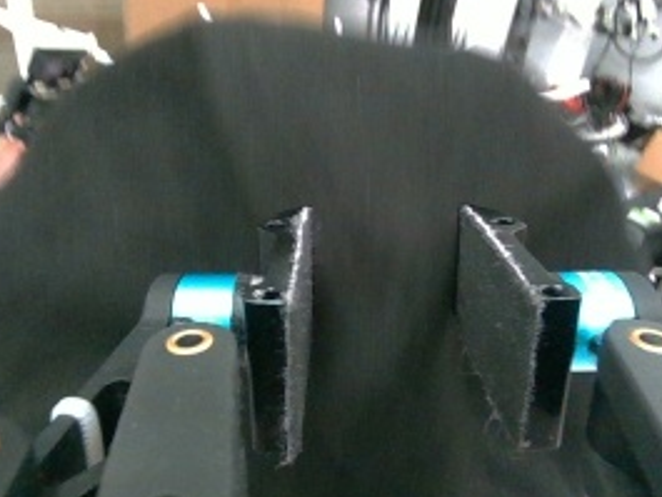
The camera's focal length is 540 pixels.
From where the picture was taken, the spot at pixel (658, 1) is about two hundred eighty-five centimetres away.
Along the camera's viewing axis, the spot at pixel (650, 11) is two hundred eighty-one centimetres out.
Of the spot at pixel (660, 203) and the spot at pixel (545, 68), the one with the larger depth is the spot at pixel (545, 68).
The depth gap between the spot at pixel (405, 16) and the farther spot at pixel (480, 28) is sixty-seven centimetres.
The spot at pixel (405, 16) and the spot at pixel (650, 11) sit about one hundred eighty-six centimetres from each other.
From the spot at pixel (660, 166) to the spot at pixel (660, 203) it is one hundred four centimetres.
